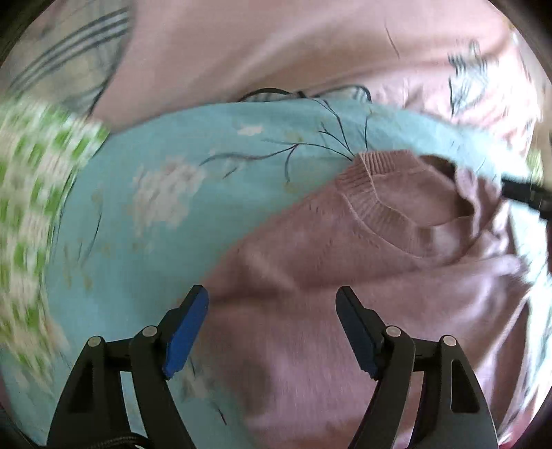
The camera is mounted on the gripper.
pixel of the sweater: (310,334)
depth to the teal sheet at (173,225): 16.5 centimetres
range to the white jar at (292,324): no white jar in this image
pixel (148,114) z-depth: 20.2 centimetres
